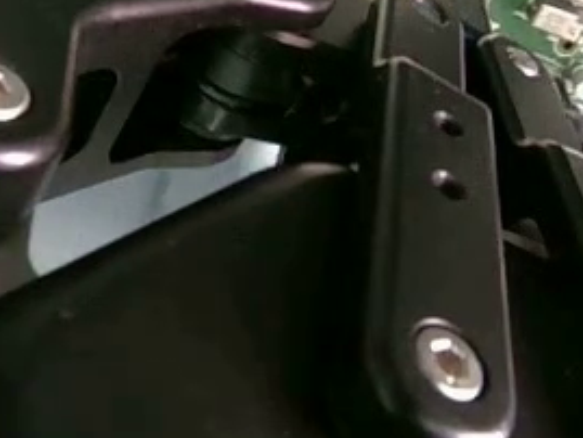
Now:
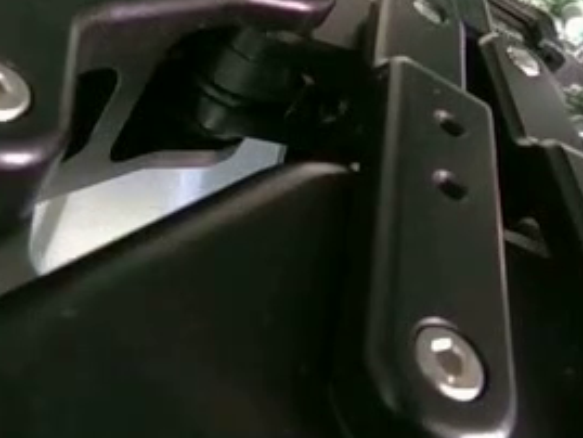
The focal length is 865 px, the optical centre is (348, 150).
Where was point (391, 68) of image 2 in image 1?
on the gripper
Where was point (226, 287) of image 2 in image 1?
on the gripper
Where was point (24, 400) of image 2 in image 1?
on the gripper
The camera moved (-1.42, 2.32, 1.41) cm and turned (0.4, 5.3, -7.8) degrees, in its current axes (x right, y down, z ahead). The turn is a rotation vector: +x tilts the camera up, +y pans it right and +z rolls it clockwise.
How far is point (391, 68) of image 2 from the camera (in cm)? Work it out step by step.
Match in image 1: it moves with the camera, so can't triangulate
Depth ≈ 10.7 cm
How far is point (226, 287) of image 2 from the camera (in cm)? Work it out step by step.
Match in image 1: it moves with the camera, so can't triangulate
Depth ≈ 7.6 cm
